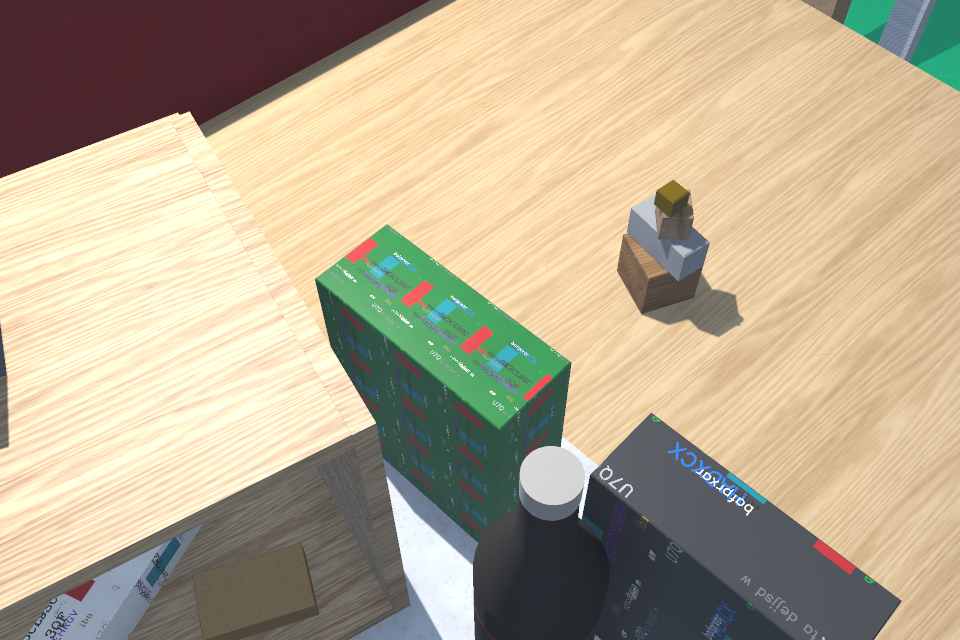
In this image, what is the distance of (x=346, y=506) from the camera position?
0.69 metres

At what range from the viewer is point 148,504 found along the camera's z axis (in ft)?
1.55

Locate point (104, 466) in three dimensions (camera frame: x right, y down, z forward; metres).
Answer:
(-0.187, 0.073, 0.485)

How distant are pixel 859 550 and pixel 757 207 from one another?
0.35m

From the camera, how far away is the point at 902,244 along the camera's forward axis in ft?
3.01

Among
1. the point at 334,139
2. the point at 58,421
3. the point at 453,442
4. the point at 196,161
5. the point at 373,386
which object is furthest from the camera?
the point at 334,139

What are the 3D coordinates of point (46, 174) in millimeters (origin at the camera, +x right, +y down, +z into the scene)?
(-267, -90, 602)

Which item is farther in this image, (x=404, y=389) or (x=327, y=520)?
(x=327, y=520)

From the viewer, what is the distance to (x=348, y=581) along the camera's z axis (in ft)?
2.35

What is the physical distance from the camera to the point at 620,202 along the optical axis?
95.0 centimetres

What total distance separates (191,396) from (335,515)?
265mm

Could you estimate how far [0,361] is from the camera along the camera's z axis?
512 mm

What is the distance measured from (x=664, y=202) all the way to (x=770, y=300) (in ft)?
0.56

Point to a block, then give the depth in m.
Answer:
(671, 198), 0.773 m

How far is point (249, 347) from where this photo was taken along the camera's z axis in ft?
1.73

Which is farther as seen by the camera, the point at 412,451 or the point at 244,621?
the point at 412,451

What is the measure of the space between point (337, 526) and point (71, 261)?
0.29m

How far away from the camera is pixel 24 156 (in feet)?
2.94
